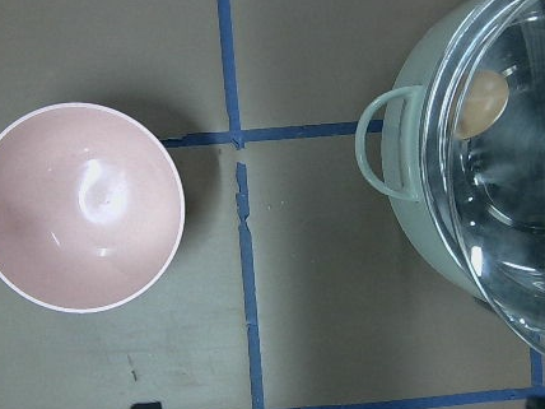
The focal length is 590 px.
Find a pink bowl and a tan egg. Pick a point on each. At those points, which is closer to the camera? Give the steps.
Pink bowl: pixel (79, 204), depth ≈ 47.5 cm
Tan egg: pixel (487, 98), depth ≈ 41.2 cm
Depths: 41.2 < 47.5
Closer: tan egg
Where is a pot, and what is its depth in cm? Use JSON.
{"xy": [540, 131], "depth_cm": 44.9}
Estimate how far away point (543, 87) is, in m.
0.441
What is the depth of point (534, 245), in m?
0.447
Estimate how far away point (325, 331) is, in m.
0.497
